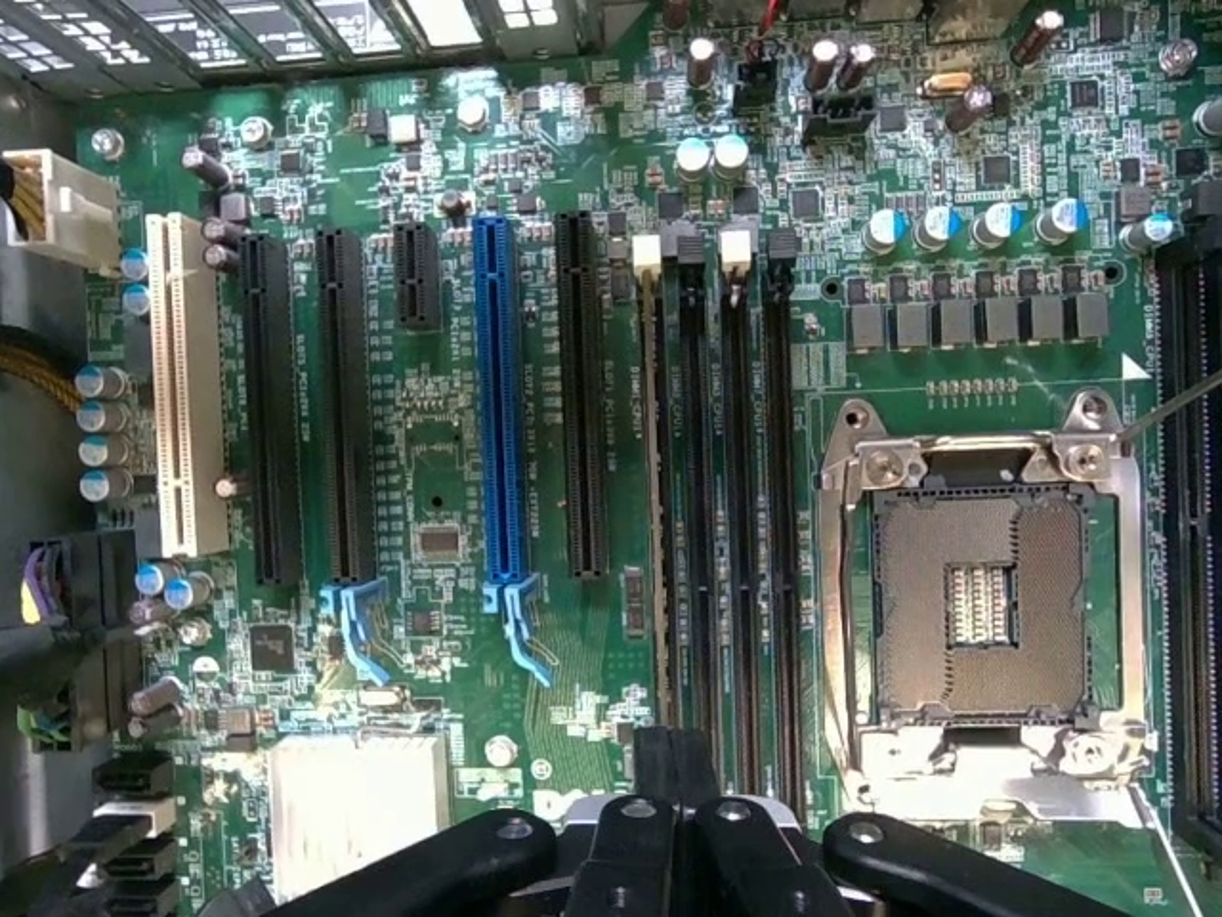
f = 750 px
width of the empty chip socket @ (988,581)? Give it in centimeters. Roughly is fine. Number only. 5
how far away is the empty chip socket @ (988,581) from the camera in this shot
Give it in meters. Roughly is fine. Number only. 0.18
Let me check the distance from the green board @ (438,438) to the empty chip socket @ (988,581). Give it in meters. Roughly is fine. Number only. 0.14
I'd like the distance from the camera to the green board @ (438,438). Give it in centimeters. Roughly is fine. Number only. 20
